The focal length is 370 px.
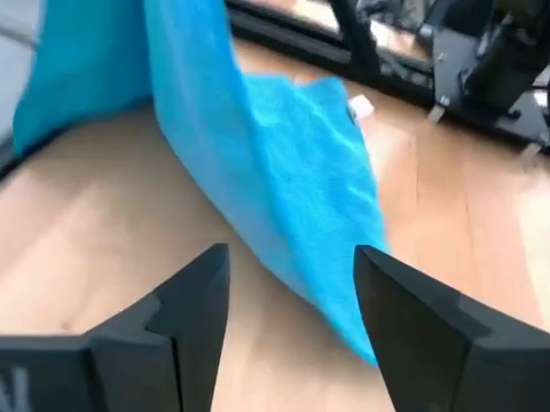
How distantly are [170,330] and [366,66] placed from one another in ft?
1.337

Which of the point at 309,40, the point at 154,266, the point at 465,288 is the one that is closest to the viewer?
the point at 154,266

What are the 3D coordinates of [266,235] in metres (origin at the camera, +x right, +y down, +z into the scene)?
(-0.005, 0.016, 0.209)

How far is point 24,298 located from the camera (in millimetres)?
189

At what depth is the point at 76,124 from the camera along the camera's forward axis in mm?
279

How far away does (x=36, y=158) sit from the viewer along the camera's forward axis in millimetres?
248

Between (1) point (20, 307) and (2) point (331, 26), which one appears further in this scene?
(2) point (331, 26)

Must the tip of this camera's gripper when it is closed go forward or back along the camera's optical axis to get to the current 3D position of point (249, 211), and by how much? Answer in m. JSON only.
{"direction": "forward", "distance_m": 0.099}

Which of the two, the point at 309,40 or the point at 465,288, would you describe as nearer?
the point at 465,288

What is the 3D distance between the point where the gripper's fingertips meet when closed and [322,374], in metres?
0.125

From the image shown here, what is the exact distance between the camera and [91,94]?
26.2 centimetres

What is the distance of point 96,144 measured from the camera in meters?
0.271

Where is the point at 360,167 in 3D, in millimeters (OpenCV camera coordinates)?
(68, -31, 306)

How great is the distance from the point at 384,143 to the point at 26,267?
311mm

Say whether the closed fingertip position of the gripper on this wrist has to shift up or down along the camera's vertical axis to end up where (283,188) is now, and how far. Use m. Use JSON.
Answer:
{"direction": "up", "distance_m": 0.032}

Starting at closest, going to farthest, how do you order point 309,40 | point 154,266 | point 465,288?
point 154,266 → point 465,288 → point 309,40

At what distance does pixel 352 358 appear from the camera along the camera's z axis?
21.8 centimetres

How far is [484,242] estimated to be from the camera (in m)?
0.314

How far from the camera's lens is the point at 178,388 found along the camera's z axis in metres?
0.067

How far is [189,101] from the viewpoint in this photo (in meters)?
0.203

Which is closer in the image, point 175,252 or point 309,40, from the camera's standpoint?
point 175,252

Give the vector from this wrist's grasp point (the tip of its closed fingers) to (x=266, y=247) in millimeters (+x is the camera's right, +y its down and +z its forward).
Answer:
(-9, 5, 104)

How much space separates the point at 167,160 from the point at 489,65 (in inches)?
13.40

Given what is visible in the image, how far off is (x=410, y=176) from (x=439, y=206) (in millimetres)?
36

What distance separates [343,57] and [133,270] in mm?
335

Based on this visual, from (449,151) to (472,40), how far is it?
0.752 feet

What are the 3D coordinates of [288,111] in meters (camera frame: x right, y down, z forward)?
(0.011, -0.083, 0.333)
